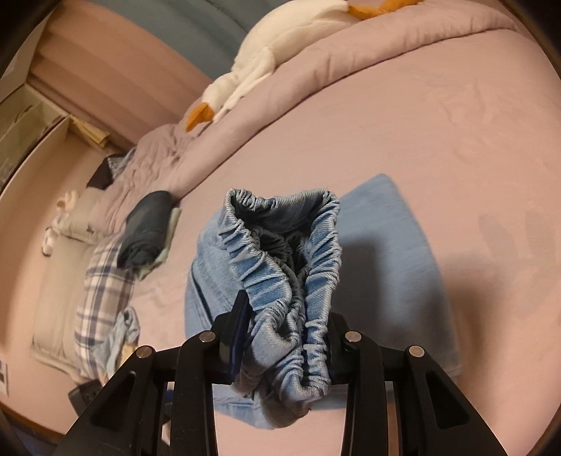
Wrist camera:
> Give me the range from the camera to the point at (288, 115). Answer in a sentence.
The distance between the lens and the point at (288, 115) is 421 millimetres.
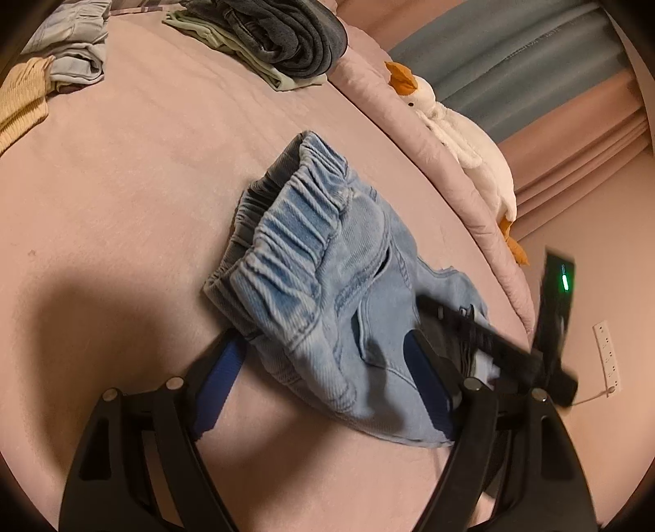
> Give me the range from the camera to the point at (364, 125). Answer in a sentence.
The distance between the lens and the point at (364, 125) is 404 millimetres.
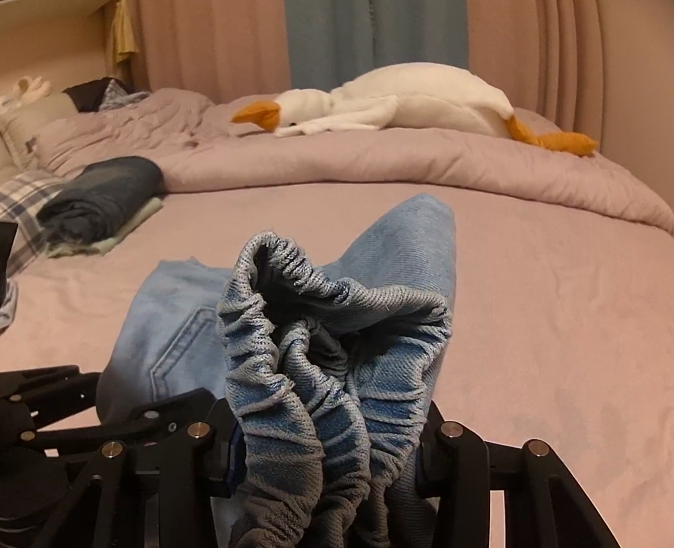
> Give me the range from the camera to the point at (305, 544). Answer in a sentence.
The distance between the lens and the point at (305, 544) is 65 millimetres.
